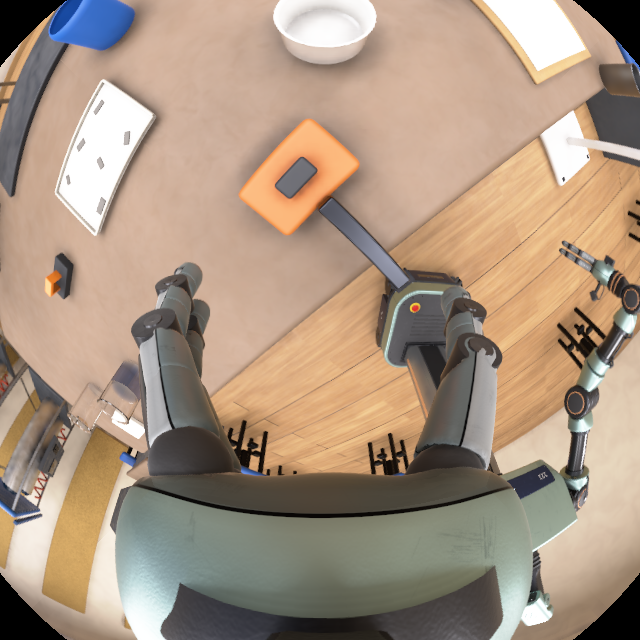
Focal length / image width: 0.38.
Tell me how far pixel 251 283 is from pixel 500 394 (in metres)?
2.523

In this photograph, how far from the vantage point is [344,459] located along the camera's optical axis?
8.080 ft

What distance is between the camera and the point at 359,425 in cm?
200.9

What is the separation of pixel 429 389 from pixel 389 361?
1.053 feet

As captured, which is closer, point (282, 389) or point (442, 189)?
point (442, 189)

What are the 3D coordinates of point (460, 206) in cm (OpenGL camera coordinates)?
(68.3, 55.2, -97.3)

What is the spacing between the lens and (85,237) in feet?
0.940

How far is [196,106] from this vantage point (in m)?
0.201

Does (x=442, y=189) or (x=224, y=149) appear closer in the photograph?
(x=224, y=149)

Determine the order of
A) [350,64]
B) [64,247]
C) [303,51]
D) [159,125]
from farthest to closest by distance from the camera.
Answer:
[64,247] → [159,125] → [350,64] → [303,51]

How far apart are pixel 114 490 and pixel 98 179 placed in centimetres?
420.9

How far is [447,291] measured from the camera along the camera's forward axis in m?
0.123

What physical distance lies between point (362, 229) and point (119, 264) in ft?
1.330

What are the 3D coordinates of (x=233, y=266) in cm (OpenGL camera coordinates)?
(-12.6, 7.8, -33.8)

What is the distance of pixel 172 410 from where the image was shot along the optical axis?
4.3cm

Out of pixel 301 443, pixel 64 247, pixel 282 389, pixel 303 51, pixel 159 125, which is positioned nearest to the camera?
pixel 303 51

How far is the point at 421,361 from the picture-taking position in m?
1.031

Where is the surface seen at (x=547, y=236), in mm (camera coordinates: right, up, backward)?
(1412, 518, -997)

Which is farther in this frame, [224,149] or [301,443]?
[301,443]

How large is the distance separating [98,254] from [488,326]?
1891 millimetres

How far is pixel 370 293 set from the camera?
126.2 centimetres

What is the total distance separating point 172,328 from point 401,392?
188.6cm

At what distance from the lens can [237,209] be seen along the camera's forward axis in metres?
0.291
